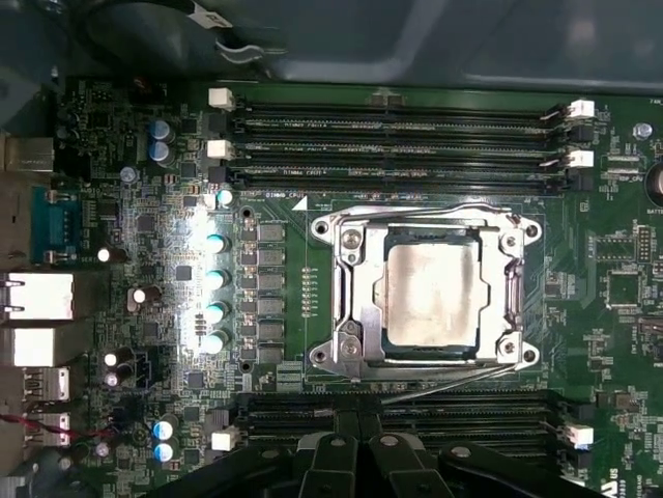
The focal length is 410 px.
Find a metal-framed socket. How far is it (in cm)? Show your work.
Position in the image: (347, 301)
Endpoints: (334, 291), (522, 291)
Apparent size = 522 - 334 = 188 px
Real size ≈ 8.3 cm
Depth = focal length · real size / apparent size = 410 · 8.3 / 188 = 18.1 cm
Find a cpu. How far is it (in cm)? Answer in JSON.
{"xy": [431, 294], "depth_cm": 17.6}
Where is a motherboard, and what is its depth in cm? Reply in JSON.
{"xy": [135, 167], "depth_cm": 17.7}
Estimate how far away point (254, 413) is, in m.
0.176
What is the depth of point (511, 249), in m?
0.179
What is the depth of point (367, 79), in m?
0.181
